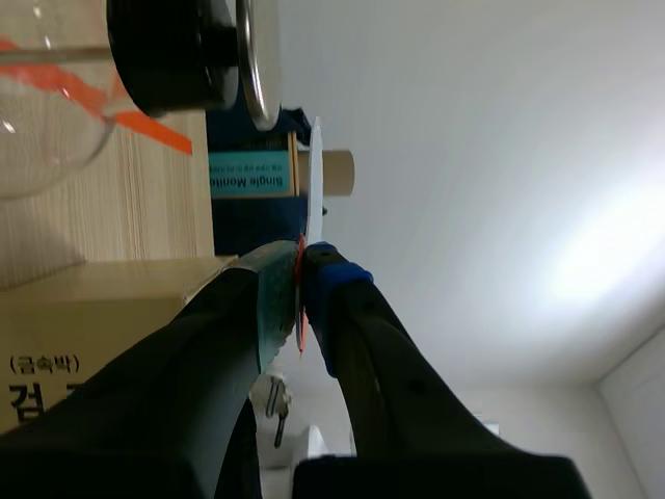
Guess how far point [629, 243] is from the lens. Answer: 139.0 centimetres from the camera.
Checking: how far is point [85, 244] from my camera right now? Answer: Around 28.7 centimetres.
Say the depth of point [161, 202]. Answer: Somewhere near 41.5 centimetres.
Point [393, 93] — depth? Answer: Roughly 100.3 centimetres.
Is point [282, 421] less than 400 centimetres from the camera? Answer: Yes
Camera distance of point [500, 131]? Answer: Around 107.9 centimetres.
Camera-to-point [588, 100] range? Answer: Its depth is about 101.3 centimetres.
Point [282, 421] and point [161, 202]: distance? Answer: I'd say 215.3 centimetres.
